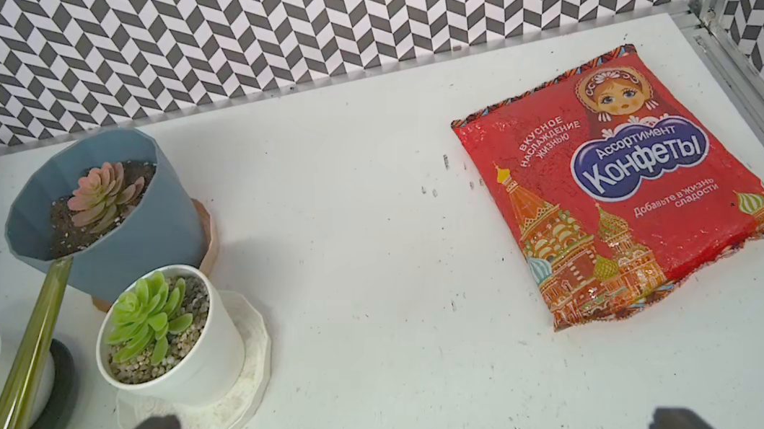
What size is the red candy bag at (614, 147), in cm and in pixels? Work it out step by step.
True span: about 21.8 cm
Edges: (574, 68), (682, 280)
Span in pixels = sqrt((682 - 574)^2 + (280 - 68)^2) = 238 px
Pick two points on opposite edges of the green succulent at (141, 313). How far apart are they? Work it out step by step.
True span: about 4.8 cm
Edges: (121, 296), (168, 336)
Span in pixels = sqrt((168 - 121)^2 + (336 - 296)^2) = 62 px
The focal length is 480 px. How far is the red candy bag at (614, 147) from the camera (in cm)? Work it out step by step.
Depth = focal length * true span / span in pixels = 480 * 21.8 / 238 = 44.0 cm
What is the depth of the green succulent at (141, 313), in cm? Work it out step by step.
Depth = focal length * true span / span in pixels = 480 * 4.8 / 62 = 37.2 cm
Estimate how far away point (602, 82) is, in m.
0.49
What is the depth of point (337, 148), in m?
0.58
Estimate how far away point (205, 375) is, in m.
0.38
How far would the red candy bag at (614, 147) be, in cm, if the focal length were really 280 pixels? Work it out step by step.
Depth = focal length * true span / span in pixels = 280 * 21.8 / 238 = 25.6 cm
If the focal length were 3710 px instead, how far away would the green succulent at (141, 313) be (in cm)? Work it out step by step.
Depth = focal length * true span / span in pixels = 3710 * 4.8 / 62 = 287.2 cm
